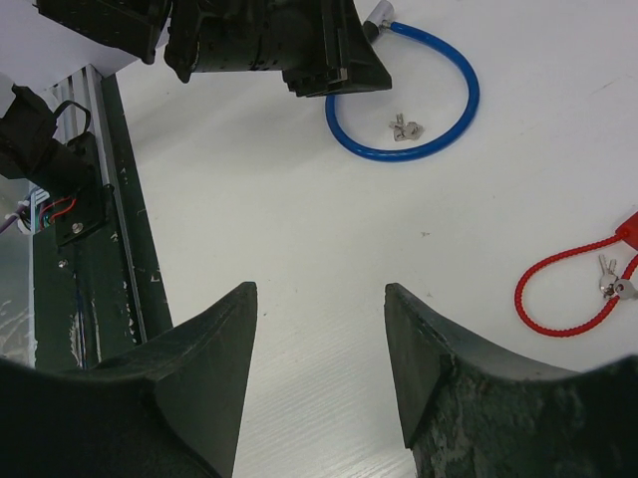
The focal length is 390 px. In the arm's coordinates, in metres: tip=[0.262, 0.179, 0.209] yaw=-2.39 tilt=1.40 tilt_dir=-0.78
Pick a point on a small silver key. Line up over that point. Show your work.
Small silver key: at (623, 294)
Where the gripper would land: (389, 384)
Gap right in the picture ~ 0.184 m
Gap up in the picture ~ 0.054 m
Picture right, in the arm's axes = (cos(yaw), sin(yaw)) = (cos(-2.39), sin(-2.39)) = (-0.731, -0.683)
Picture up, in the arm's axes = (-sin(yaw), cos(yaw)) = (0.683, -0.731)
Move = gap right * picture right + gap up * picture up = 0.184 * (-0.731, -0.683) + 0.054 * (0.683, -0.731) = (-0.098, -0.165) m
New position = tip + move = (0.262, 0.179) + (-0.098, -0.165) = (0.164, 0.014) m
Distance to move = sqrt((-0.098)**2 + (-0.165)**2) = 0.192 m
Lined up to begin with (within 0.02 m)? 0.192 >= 0.02, so no
